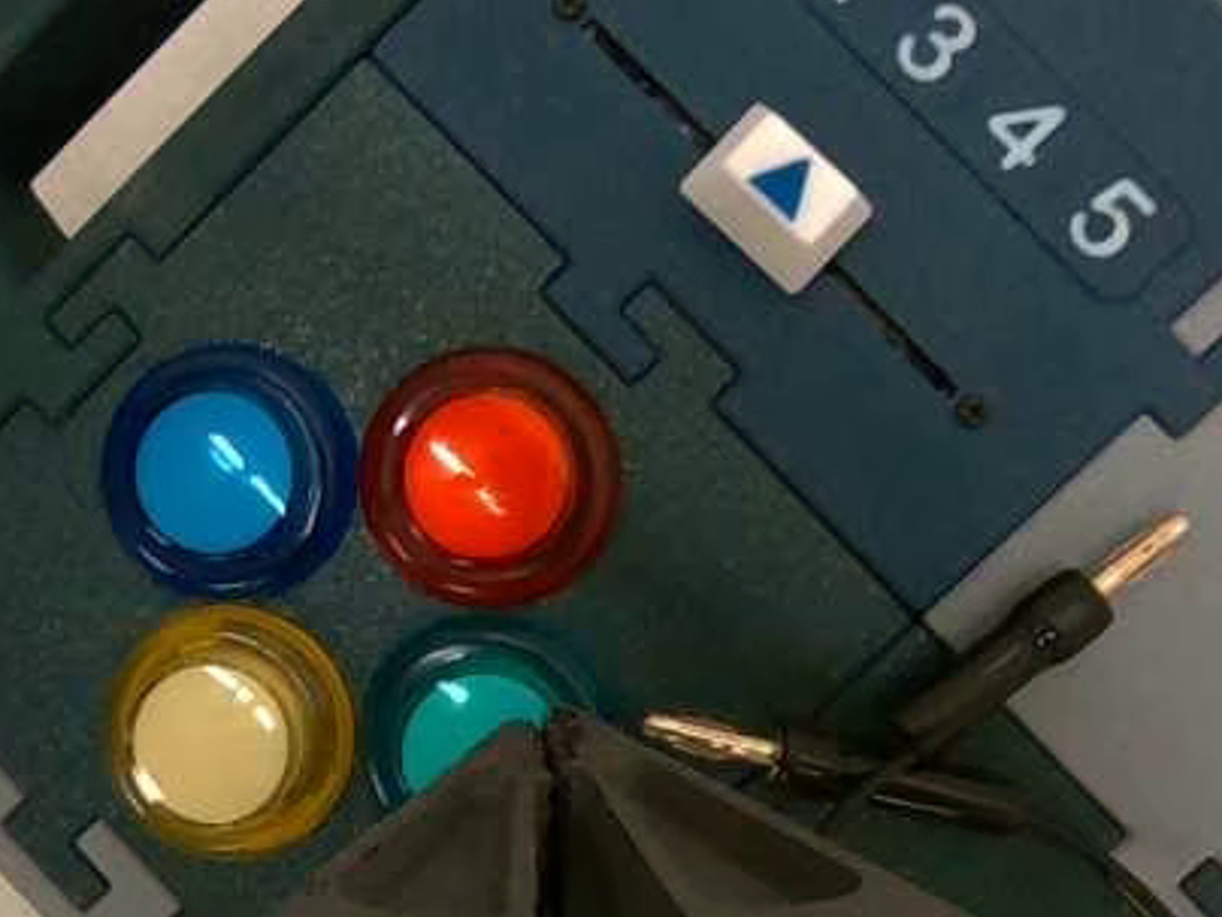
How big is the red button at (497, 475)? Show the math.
True span ~ 2.1 cm
Opposite edges: (403, 475), (576, 475)
Span in the image = 576 - 403 = 173 px
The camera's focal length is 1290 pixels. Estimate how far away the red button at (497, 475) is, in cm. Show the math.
Distance = focal length * true span / span in the image = 1290 * 2.1 / 173 = 15.7 cm
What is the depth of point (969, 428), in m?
0.158
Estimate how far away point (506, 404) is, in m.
0.156
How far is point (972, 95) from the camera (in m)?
0.157
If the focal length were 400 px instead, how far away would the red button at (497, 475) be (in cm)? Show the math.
Distance = focal length * true span / span in the image = 400 * 2.1 / 173 = 4.9 cm
